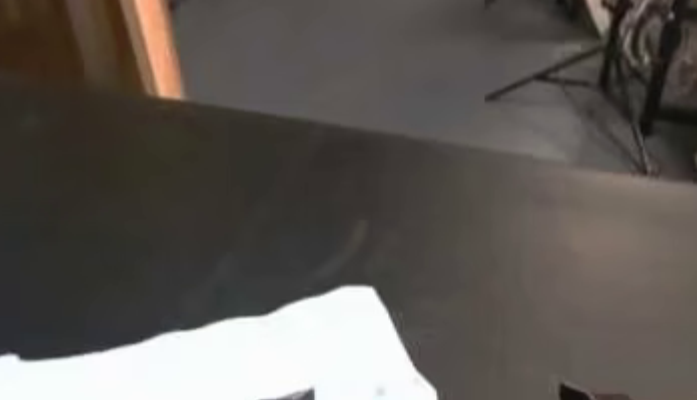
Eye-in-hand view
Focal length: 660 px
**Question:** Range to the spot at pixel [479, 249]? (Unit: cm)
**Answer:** About 30.1 cm from the camera.

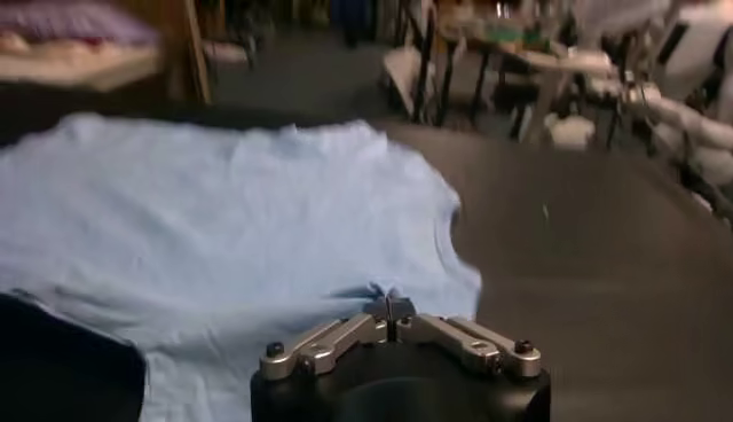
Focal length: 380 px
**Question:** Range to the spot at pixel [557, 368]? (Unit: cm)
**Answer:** About 29.0 cm from the camera.

